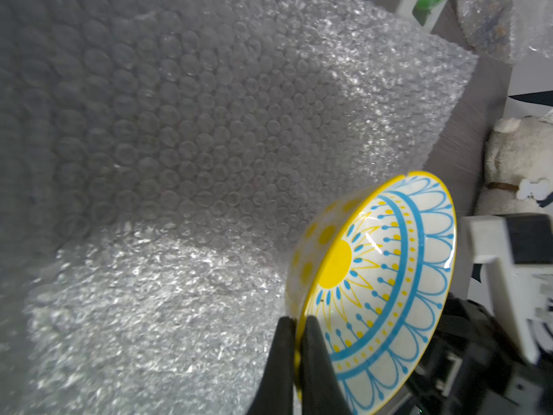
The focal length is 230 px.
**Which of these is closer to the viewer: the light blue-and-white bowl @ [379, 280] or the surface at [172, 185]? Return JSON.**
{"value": "surface at [172, 185]"}

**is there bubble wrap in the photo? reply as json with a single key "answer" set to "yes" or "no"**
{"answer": "yes"}

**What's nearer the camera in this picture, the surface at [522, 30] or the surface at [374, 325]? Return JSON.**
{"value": "surface at [374, 325]"}

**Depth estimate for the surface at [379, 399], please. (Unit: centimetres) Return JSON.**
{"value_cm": 12}

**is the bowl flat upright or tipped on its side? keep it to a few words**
tipped on its side

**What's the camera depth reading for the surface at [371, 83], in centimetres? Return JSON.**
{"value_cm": 18}

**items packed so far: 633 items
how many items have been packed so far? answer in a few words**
633 items

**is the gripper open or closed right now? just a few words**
closed on the bowl's rim

